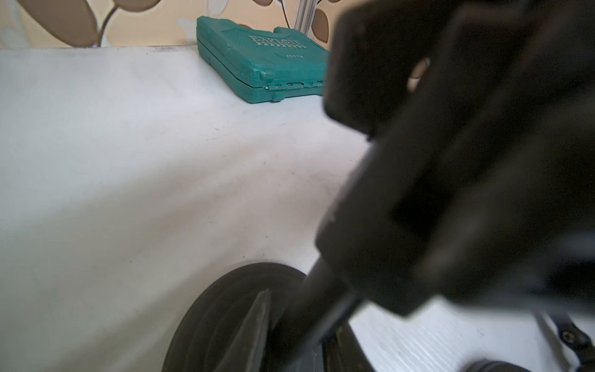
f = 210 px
[INFO] the green tool case near (271, 66) sideways distance from gripper: left by 37mm
[INFO] the green tool case near (271, 66) approach-axis distance ahead of gripper: 284mm
[INFO] gripper line to the green tool case near (271, 66), vertical (wrist cam): up by 97mm
